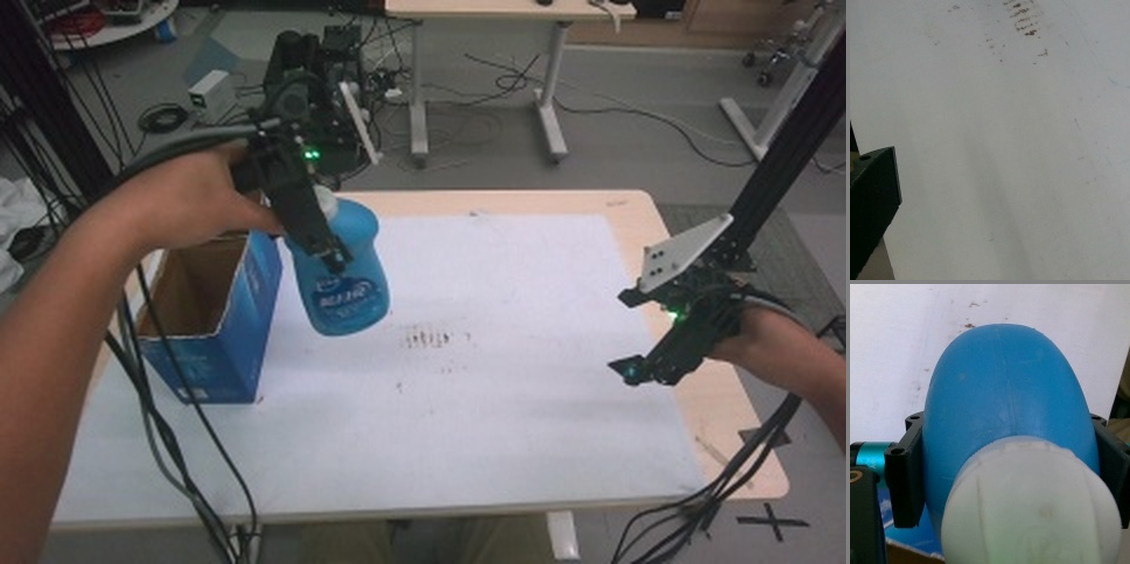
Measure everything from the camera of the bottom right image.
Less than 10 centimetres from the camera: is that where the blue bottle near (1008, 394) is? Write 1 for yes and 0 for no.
1
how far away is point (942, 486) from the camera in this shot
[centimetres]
8.2 centimetres
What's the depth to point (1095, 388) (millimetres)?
378 millimetres
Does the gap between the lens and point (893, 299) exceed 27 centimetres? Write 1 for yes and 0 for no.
1
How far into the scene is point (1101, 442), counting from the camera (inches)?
3.6 inches
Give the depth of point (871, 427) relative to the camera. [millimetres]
395 millimetres
